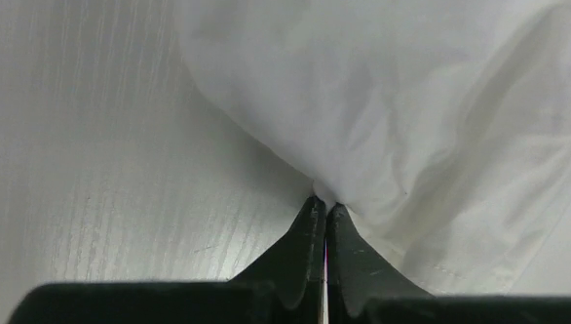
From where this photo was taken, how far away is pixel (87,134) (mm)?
115 millimeters
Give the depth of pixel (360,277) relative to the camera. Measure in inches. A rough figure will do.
3 inches
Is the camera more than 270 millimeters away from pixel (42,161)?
no
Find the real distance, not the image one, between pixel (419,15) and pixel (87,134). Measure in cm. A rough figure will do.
10 centimeters
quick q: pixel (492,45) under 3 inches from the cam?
no
